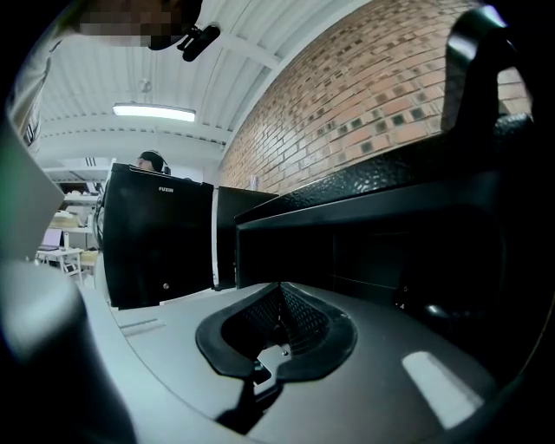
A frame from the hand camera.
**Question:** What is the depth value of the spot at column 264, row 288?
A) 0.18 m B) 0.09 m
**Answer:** B

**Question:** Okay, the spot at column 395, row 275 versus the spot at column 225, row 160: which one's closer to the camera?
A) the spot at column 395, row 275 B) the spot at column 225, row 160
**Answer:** A

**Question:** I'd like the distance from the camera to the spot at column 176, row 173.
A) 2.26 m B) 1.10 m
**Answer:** A

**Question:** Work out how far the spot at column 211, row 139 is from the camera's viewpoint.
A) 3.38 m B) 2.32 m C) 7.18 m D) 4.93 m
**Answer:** B

